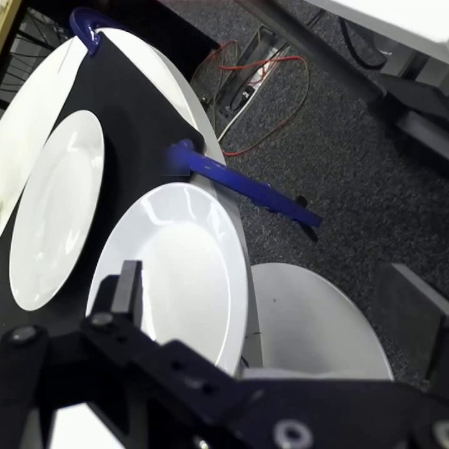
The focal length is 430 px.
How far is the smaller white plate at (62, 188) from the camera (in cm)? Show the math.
Actual span ≈ 23.9 cm
Edge pixels: (25, 310), (87, 110)
Span in pixels = √((87 − 25)² + (310 − 110)²) = 209 px
Distance = focal length × actual span ÷ span in pixels = 430 × 23.9 ÷ 209 = 49.2 cm
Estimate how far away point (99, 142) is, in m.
0.448
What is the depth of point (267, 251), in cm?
123.2
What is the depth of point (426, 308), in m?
0.123
